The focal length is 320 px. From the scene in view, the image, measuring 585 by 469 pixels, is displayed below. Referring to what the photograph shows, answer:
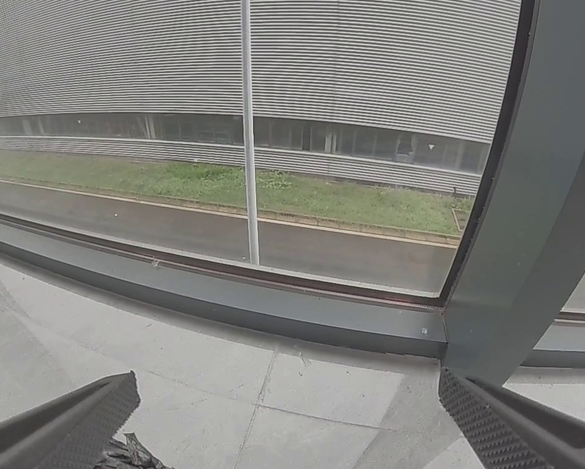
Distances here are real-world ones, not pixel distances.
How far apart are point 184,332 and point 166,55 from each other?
426mm

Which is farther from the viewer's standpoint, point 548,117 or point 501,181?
point 501,181

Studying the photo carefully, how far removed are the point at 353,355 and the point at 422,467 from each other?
7.46 inches

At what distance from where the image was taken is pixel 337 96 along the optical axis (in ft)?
1.241

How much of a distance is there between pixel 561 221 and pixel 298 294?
1.254 feet

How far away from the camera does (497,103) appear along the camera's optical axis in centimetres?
33.4

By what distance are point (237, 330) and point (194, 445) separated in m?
0.193

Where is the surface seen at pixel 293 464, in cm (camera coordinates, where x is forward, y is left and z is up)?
(34.7, -0.3, -28.3)

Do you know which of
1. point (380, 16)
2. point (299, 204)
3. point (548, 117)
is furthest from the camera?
point (299, 204)

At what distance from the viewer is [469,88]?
334 mm

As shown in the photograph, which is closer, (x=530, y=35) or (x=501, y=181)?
(x=530, y=35)

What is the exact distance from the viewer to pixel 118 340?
1.566 feet

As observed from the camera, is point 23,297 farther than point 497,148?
Yes

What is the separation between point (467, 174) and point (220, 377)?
1.468 feet

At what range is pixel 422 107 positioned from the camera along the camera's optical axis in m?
0.362

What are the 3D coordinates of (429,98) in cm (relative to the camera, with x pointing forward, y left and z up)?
(35.4, -16.9, 16.4)

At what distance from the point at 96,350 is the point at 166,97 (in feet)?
1.359

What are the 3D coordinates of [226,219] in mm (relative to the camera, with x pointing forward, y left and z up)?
(519, 108, 25)

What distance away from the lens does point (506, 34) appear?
11.31 inches

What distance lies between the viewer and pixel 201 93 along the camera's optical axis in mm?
411

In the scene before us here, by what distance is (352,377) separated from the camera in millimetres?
450

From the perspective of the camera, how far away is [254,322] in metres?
0.502

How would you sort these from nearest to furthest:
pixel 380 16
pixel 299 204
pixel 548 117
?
1. pixel 548 117
2. pixel 380 16
3. pixel 299 204
